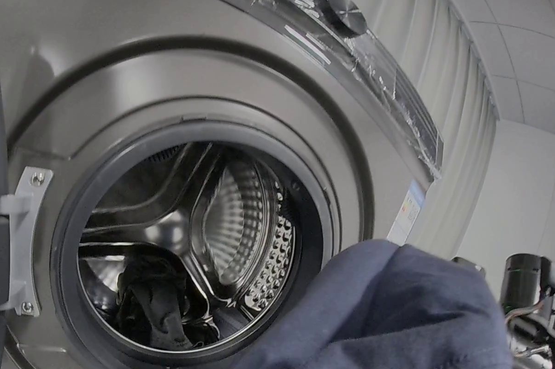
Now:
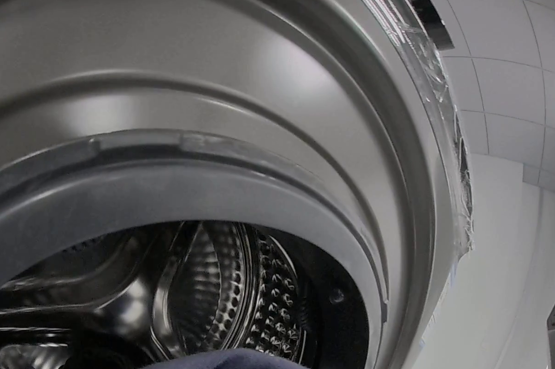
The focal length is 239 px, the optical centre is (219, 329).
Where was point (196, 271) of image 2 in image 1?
[221, 204]
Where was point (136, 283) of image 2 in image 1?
[177, 212]
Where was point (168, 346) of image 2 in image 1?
[202, 263]
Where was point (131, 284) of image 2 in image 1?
[173, 212]
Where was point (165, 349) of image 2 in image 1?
[200, 265]
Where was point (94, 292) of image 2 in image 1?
[147, 216]
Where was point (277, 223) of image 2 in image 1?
[231, 140]
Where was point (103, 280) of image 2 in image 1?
[154, 207]
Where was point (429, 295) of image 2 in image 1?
[370, 196]
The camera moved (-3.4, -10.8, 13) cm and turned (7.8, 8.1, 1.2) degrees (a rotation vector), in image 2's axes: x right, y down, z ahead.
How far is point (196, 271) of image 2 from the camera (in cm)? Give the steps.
Match in image 1: (221, 204)
Lens distortion: too large to triangulate
Depth by eye ≈ 37.4 cm
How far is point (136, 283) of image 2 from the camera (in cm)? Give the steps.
Match in image 1: (177, 212)
Lens distortion: too large to triangulate
Depth by eye ≈ 32.4 cm
